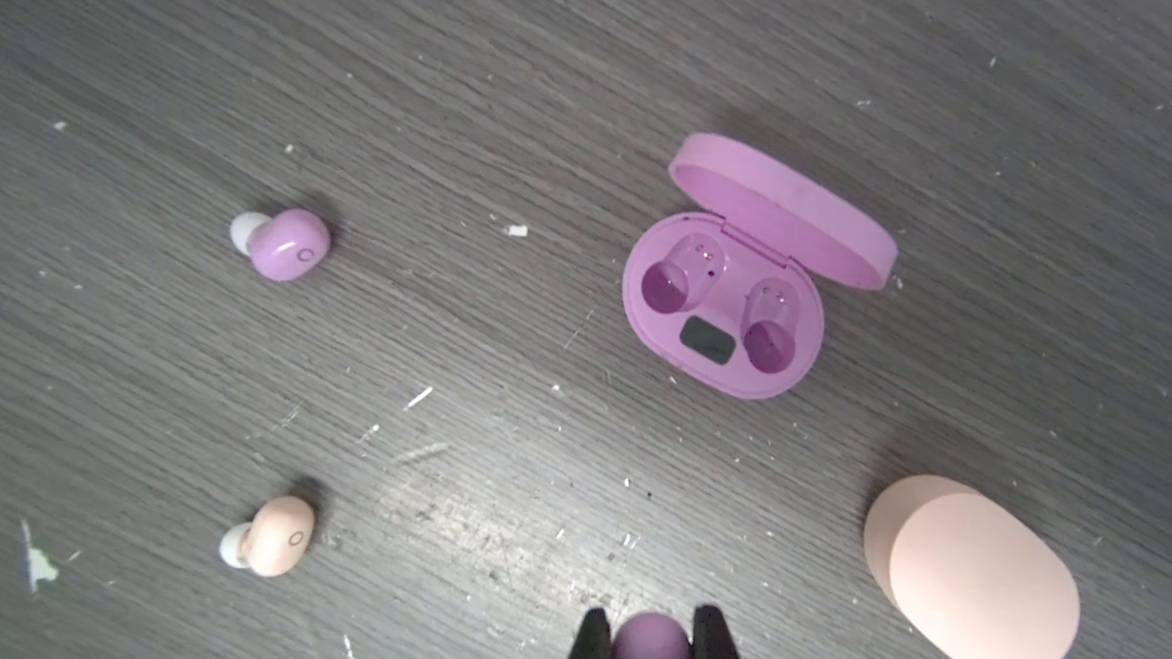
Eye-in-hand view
For the lilac earbud near (287, 243) versus the peach earbud near (261, 545) in the camera frame, the vertical direction is up.
Carrying the peach earbud near (261, 545) to the lilac charging case near (721, 296) means a horizontal move to the right in the frame.
As the camera sees it, getting the lilac earbud near (287, 243) to the lilac charging case near (721, 296) takes a move of 4.8 in to the right, 0.6 in down and 0.1 in back.
